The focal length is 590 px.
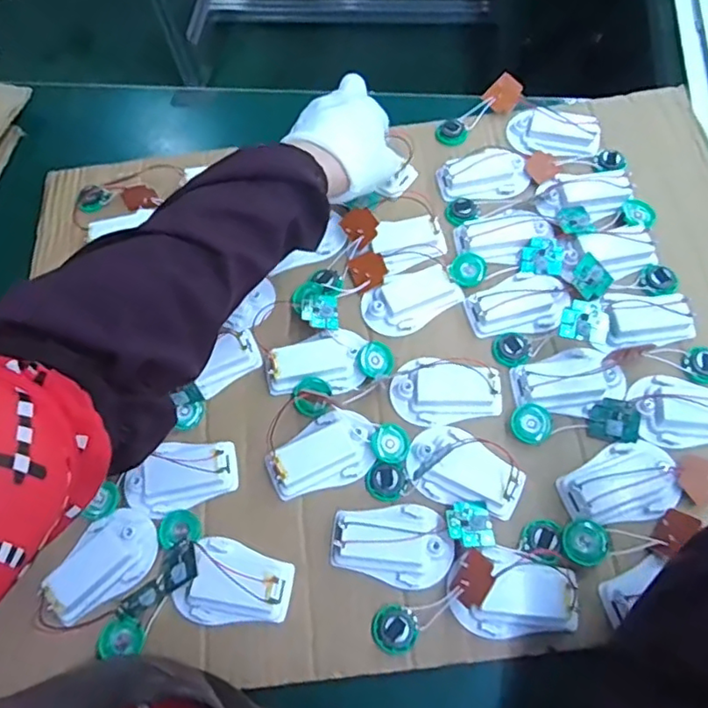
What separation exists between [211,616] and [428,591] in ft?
0.463

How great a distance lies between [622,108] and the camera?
540 millimetres

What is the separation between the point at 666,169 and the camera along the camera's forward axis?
515mm

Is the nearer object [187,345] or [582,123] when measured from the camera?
[187,345]

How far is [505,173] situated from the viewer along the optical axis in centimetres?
51.4

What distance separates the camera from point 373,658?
37.2 centimetres

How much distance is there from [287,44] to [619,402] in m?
1.637

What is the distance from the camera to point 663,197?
0.515 m

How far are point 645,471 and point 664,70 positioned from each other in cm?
42.6

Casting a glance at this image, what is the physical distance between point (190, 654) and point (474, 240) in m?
0.364

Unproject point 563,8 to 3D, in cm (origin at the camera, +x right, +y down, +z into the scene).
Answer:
(52.5, -86.5, 148.4)

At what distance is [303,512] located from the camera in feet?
1.360

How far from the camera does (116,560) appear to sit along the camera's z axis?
39.5 centimetres

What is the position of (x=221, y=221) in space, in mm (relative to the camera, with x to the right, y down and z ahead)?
(-77, -77, 343)

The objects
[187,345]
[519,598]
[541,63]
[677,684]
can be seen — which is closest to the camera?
[677,684]

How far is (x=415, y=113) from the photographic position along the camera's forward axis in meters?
0.566

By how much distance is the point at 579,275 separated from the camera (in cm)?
46.4

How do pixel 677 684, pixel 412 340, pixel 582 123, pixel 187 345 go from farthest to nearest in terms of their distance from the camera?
pixel 582 123 > pixel 412 340 > pixel 187 345 > pixel 677 684

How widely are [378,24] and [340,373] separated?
154.1cm

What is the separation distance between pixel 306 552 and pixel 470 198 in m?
0.321

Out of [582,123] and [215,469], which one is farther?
[582,123]

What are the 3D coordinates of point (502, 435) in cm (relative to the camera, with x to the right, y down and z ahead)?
(10.7, 5.8, 42.7)

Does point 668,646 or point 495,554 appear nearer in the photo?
point 668,646
